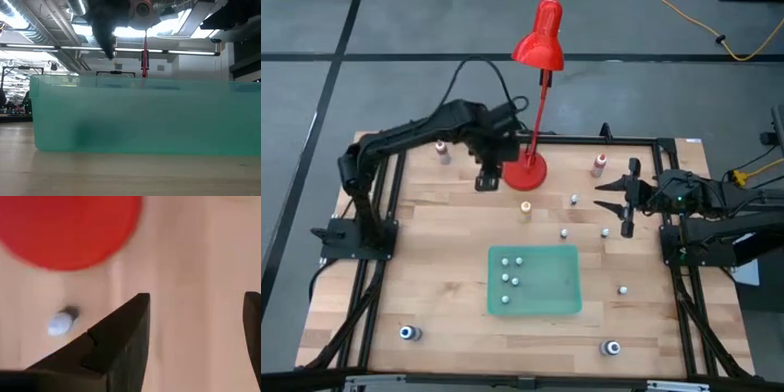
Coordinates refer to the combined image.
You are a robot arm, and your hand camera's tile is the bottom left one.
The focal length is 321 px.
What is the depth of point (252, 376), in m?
0.306
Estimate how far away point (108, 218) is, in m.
0.279
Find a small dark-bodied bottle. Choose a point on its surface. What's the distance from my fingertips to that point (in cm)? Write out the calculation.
Where the fingertips would meet: pixel (200, 306), depth ≈ 11.0 cm
Small dark-bodied bottle: pixel (60, 322), depth ≈ 29.7 cm
Forward = object depth - fingertip depth = 29.7 - 11.0 = 18.7 cm
Right of the fingertips ≈ -11.3 cm
Down from the fingertips ≈ 4.8 cm
Distance = √(forward² + right² + down²) = √(18.7² + (-11.3)² + 4.8²) = 22.4 cm
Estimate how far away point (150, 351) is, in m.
0.304
